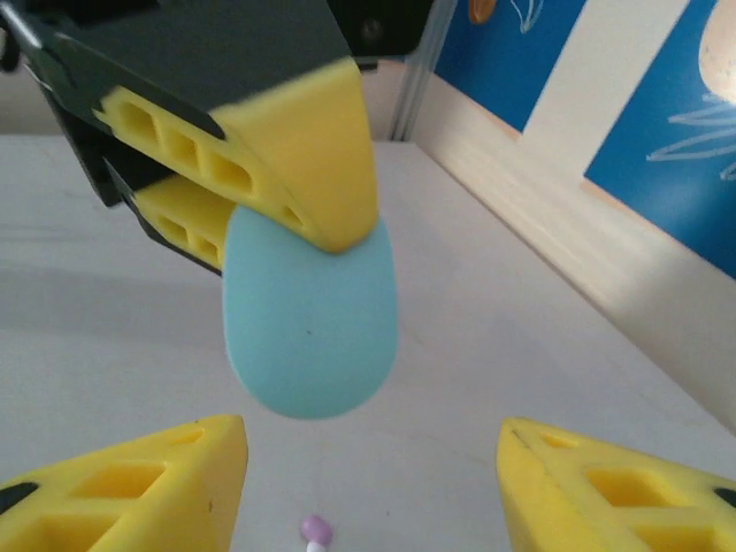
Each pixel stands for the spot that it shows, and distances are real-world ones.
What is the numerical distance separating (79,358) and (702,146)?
2.141 feet

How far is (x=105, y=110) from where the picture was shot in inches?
3.89

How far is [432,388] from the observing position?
43.0 centimetres

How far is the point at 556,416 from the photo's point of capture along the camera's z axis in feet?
1.444

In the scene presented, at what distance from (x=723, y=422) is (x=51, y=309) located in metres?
0.702

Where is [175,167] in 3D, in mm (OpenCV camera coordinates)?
(-44, -25, 103)

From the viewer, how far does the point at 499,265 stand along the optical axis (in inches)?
24.69

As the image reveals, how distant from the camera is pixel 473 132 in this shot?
2.551ft

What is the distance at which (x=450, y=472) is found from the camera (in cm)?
36.8

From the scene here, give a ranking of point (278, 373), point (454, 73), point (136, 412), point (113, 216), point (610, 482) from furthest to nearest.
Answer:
point (454, 73) > point (113, 216) > point (136, 412) > point (278, 373) > point (610, 482)

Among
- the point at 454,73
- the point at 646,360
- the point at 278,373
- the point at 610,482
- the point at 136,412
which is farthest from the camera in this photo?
the point at 454,73

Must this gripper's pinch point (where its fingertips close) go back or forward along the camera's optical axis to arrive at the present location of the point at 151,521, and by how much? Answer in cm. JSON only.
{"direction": "back", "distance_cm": 3.8}

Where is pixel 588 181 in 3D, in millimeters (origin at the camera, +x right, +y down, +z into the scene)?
(303, -129, 612)

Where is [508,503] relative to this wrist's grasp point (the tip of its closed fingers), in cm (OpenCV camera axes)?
(2.7, 1.1, -0.7)

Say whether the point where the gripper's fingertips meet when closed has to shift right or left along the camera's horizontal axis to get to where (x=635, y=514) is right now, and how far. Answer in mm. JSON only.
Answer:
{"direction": "right", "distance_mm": 33}

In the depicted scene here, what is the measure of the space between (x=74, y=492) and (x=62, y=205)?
538 mm

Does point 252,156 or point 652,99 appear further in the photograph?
point 652,99

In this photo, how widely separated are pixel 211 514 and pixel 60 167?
615mm

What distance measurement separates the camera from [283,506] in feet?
1.036

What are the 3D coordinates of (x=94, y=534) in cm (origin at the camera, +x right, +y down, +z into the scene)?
(-3.5, 3.4, 5.8)

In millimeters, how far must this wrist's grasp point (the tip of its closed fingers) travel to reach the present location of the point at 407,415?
321

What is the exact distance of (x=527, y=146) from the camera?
0.688m

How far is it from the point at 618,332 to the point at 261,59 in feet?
1.974

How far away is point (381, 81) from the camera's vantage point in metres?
0.841

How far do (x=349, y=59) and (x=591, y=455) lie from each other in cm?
8.8

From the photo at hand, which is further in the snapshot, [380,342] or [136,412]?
[136,412]

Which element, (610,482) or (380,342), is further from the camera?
(380,342)
